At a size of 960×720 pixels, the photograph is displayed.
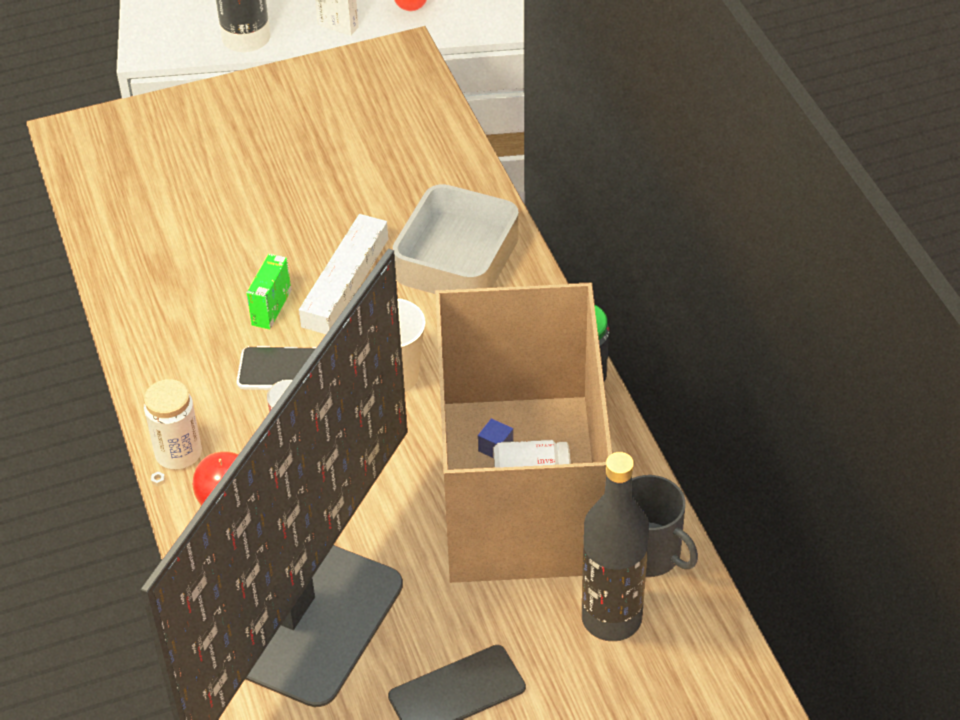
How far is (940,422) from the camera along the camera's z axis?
2151 mm

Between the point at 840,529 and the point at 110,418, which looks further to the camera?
the point at 110,418

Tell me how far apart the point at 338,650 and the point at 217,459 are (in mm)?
305

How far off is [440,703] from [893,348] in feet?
2.224

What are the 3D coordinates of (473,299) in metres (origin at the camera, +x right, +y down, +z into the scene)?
(-0.008, -0.078, 2.487)

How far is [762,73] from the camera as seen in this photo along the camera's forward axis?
236.4 cm

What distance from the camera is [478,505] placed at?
2.326 metres

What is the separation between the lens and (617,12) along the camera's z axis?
281.0 cm

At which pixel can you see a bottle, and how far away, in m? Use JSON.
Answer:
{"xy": [614, 557], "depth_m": 2.248}

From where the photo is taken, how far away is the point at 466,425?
261.0 cm

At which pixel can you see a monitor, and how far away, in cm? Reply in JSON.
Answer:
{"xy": [283, 529], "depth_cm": 222.3}

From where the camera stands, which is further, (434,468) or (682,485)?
(682,485)

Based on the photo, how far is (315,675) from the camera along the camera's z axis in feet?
7.678

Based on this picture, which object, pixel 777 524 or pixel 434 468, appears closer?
pixel 434 468

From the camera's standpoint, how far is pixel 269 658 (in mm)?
2358

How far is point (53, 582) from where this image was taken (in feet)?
10.810

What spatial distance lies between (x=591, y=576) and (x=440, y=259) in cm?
69.0

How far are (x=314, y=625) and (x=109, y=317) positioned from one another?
629 mm

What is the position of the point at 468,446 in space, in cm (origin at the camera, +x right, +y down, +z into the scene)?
(-1.5, 11.6, 258.5)
